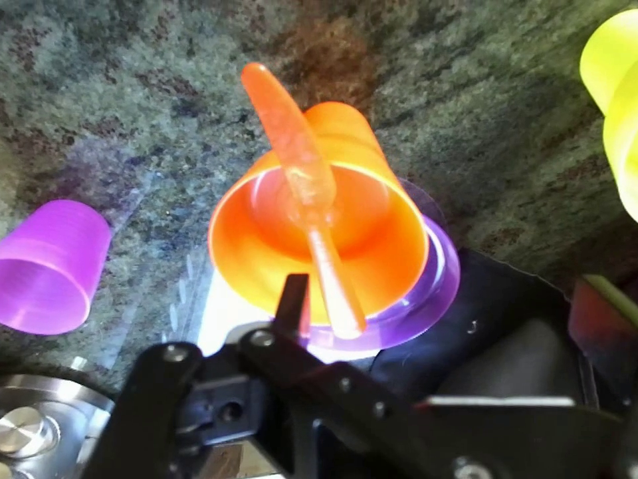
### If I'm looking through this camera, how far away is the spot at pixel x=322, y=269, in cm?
About 25.9 centimetres.

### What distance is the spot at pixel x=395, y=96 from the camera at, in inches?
About 13.7 inches.

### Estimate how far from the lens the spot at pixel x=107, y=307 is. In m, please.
About 0.484 metres.

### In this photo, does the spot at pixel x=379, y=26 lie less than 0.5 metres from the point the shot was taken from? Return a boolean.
True

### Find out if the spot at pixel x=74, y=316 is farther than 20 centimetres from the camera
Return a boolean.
True

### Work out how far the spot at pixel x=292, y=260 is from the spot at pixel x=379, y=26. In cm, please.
About 16.3 centimetres.

